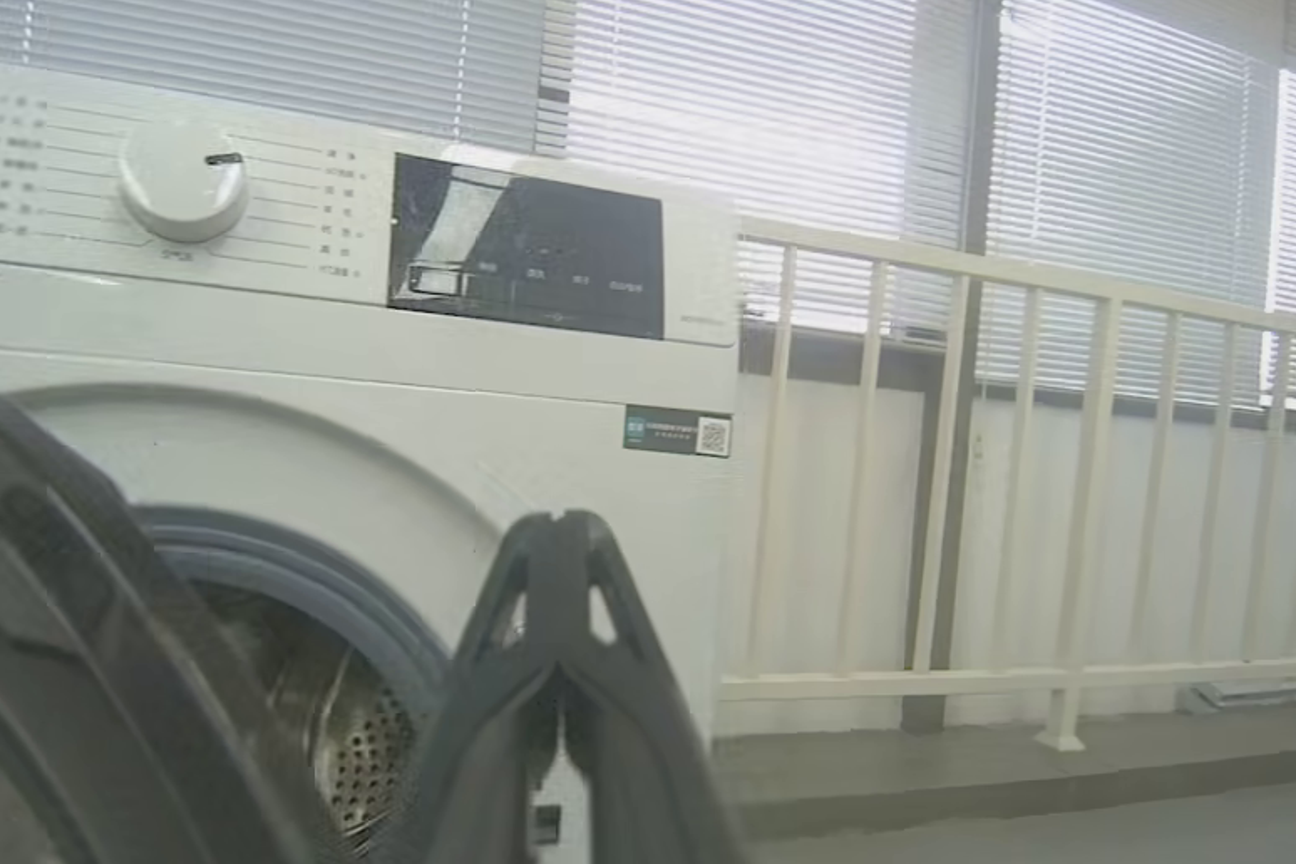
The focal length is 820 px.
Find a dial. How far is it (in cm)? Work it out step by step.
Location: (185, 173)
Opposite edges: (119, 180), (246, 180)
Apparent span = 246 - 119 = 127 px
Real span ≈ 5.8 cm
Distance = focal length × real span / apparent span = 820 × 5.8 / 127 = 37.4 cm
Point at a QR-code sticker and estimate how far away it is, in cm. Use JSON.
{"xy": [712, 432], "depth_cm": 45.4}
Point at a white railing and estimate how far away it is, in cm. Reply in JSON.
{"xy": [1271, 600], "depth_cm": 148.7}
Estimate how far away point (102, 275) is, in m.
0.363
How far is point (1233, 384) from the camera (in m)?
1.432
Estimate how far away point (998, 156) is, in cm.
143.2
